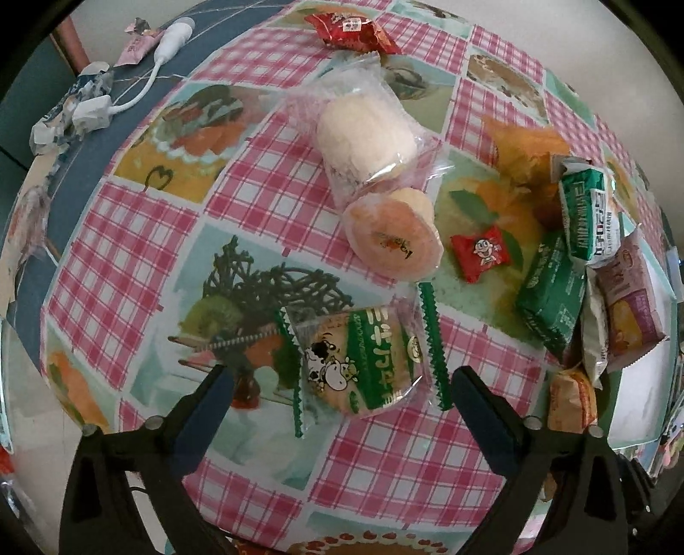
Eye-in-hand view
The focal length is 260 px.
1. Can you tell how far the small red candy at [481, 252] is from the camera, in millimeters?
132
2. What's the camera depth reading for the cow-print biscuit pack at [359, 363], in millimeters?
111
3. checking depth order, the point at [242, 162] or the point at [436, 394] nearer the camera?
point at [436, 394]
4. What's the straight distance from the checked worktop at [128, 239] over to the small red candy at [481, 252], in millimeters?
224
